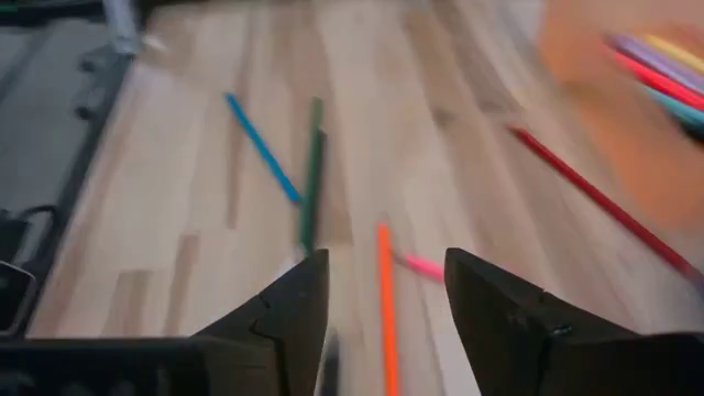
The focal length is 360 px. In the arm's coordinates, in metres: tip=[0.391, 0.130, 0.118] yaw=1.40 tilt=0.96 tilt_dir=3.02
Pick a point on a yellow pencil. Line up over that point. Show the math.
Yellow pencil: pixel (673, 50)
Where the gripper would land: (384, 354)
Offset right in the picture ~ 0.302 m
Offset up in the picture ~ 0.281 m
Picture right, in the arm's axes = (cos(yaw), sin(yaw)) = (cos(1.40), sin(1.40)) = (0.170, 0.985)
Picture up, in the arm's axes = (-sin(yaw), cos(yaw)) = (-0.985, 0.170)
Move = offset right * picture right + offset up * picture up = 0.302 * (0.170, 0.985) + 0.281 * (-0.985, 0.170) = (-0.225, 0.345) m
New position = tip + move = (0.391, 0.130) + (-0.225, 0.345) = (0.166, 0.475) m
Length of the move = sqrt((-0.225)**2 + 0.345**2) = 0.412 m
Lined up already (within 0.02 m)? 0.412 >= 0.02, so no
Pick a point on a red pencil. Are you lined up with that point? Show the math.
Red pencil: pixel (663, 251)
Where the gripper would land: (384, 354)
Offset right in the picture ~ 0.197 m
Offset up in the picture ~ 0.065 m
Picture right, in the arm's axes = (cos(yaw), sin(yaw)) = (cos(1.40), sin(1.40)) = (0.170, 0.985)
Picture up, in the arm's axes = (-sin(yaw), cos(yaw)) = (-0.985, 0.170)
Move = offset right * picture right + offset up * picture up = 0.197 * (0.170, 0.985) + 0.065 * (-0.985, 0.170) = (-0.031, 0.205) m
New position = tip + move = (0.391, 0.130) + (-0.031, 0.205) = (0.360, 0.335) m
Length of the move = sqrt((-0.031)**2 + 0.205**2) = 0.207 m
Lined up (within 0.02 m)? 0.207 >= 0.02, so no
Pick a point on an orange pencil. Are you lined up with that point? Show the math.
Orange pencil: pixel (385, 234)
Where the gripper would land: (384, 354)
Offset right in the picture ~ 0.004 m
Offset up in the picture ~ 0.085 m
Picture right, in the arm's axes = (cos(yaw), sin(yaw)) = (cos(1.40), sin(1.40)) = (0.170, 0.985)
Picture up, in the arm's axes = (-sin(yaw), cos(yaw)) = (-0.985, 0.170)
Move = offset right * picture right + offset up * picture up = 0.004 * (0.170, 0.985) + 0.085 * (-0.985, 0.170) = (-0.083, 0.018) m
New position = tip + move = (0.391, 0.130) + (-0.083, 0.018) = (0.308, 0.148) m
Length of the move = sqrt((-0.083)**2 + 0.018**2) = 0.085 m
Lined up (within 0.02 m)? 0.085 >= 0.02, so no
